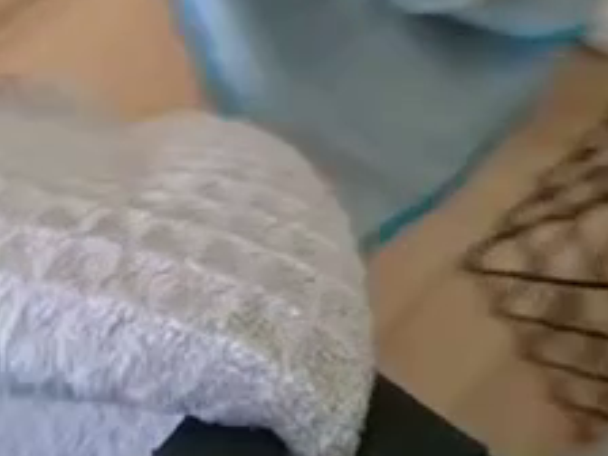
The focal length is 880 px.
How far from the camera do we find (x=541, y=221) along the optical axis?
1.359ft

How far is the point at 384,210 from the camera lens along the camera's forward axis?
37.6 cm

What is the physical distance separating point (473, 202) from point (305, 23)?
116 millimetres

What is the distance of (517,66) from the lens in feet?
1.28

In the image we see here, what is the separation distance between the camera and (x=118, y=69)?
32.1 centimetres

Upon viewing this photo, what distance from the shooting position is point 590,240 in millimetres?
433

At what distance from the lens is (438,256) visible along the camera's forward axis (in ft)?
1.28

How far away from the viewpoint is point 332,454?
83 mm

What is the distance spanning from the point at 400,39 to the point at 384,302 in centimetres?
11.0

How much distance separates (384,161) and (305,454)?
0.30 metres

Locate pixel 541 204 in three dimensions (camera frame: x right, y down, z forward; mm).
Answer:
(108, -11, 421)

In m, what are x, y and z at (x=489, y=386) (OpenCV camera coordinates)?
(0.081, 0.070, 0.399)

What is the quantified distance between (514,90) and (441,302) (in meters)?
0.10

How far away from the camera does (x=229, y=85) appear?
337 mm

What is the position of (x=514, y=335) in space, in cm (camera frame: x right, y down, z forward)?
(9.3, 4.8, 40.7)

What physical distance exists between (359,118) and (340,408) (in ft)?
0.95

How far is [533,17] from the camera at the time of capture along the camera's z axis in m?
0.37
